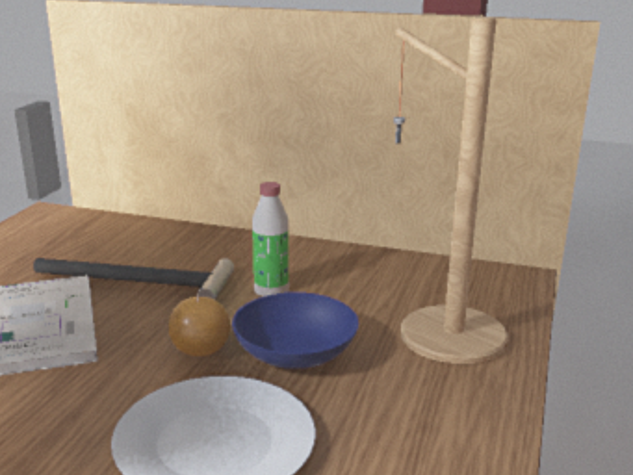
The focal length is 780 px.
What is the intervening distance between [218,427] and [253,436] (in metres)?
0.044

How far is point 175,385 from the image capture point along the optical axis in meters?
0.931

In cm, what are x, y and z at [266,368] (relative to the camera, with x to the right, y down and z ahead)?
(-6.5, 17.0, 99.7)

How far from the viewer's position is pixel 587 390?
2.512 meters

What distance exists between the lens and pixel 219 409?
35.71 inches

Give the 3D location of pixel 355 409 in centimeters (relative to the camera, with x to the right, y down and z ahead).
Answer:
(4.6, 20.4, 91.8)

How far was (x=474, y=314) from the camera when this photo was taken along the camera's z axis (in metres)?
1.109

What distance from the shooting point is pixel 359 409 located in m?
0.918

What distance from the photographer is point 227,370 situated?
99.2cm

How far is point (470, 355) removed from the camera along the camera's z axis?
3.304ft

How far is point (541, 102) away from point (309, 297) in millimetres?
546

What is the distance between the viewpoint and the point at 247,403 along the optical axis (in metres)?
0.912
